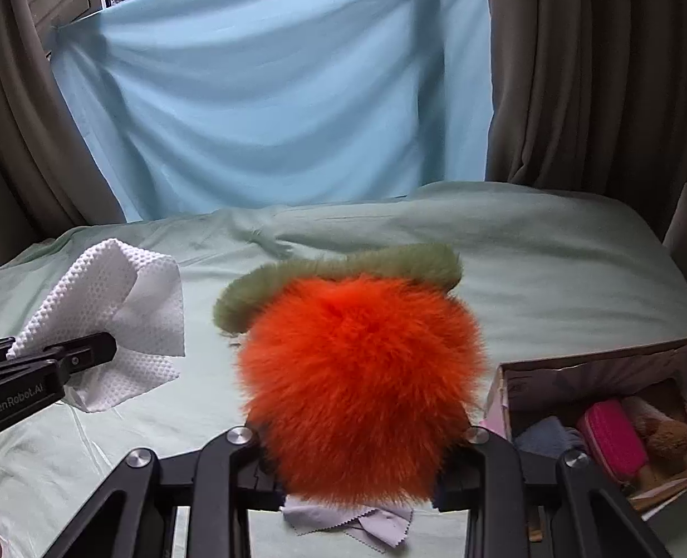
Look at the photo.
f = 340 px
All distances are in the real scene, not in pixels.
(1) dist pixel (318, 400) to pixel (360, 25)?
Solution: Around 0.796 metres.
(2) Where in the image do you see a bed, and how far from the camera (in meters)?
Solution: (548, 266), 0.456 metres
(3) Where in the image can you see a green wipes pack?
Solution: I don't see the green wipes pack anywhere in the frame.
